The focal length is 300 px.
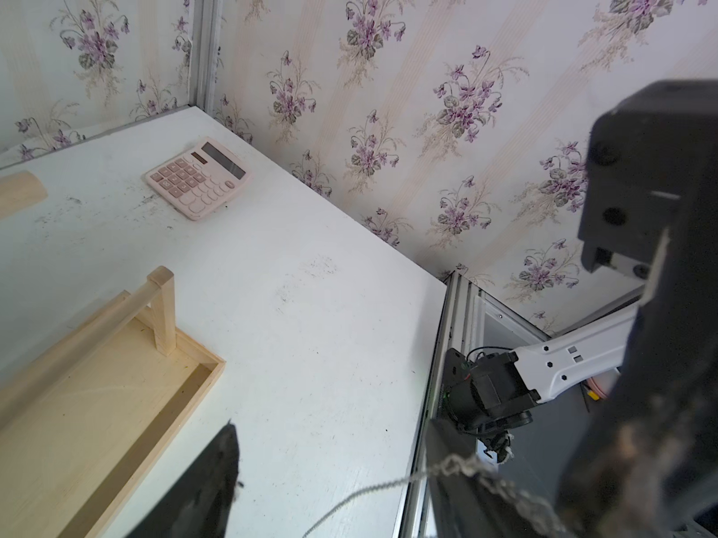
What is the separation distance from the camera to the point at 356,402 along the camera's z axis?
0.448 meters

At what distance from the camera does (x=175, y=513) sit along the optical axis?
60 millimetres

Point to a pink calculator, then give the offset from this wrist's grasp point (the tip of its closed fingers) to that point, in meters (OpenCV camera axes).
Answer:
(196, 180), offset (-0.285, -0.198, 0.423)

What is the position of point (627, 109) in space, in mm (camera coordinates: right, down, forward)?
(72, -40, 86)

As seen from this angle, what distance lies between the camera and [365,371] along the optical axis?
48.5 cm

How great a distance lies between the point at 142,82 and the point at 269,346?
0.556m

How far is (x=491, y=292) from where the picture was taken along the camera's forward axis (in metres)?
0.761

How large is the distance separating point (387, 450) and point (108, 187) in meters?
0.571

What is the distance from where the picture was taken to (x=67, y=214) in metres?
0.401

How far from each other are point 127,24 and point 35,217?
34.6cm

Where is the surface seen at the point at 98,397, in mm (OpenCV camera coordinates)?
(-283, 131, 309)

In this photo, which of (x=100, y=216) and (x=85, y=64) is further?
(x=85, y=64)

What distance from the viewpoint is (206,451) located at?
7.8 cm

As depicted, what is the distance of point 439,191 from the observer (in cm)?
66.4

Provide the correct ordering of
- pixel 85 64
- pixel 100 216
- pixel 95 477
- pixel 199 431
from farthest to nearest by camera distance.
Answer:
pixel 85 64
pixel 100 216
pixel 199 431
pixel 95 477

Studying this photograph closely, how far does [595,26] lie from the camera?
455 mm

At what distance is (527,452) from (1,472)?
2.246 feet

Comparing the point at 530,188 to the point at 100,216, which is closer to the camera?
the point at 100,216
